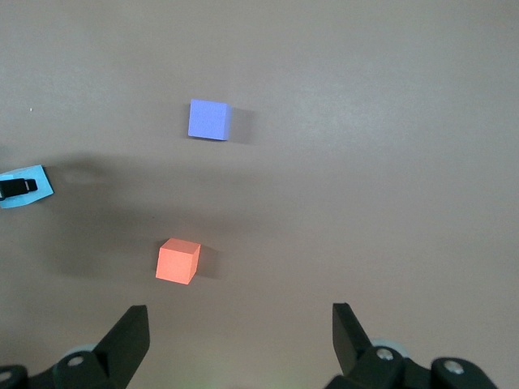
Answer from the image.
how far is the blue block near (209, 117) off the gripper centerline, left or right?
7.1 cm left
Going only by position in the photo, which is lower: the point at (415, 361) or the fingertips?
The point at (415, 361)
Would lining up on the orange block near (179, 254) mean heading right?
Nope
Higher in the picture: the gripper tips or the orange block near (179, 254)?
The orange block near (179, 254)
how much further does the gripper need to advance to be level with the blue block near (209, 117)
37.0 cm
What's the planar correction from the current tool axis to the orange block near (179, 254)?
13.3 cm left, then 9.3 cm down
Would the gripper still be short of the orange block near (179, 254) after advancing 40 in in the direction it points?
Nope
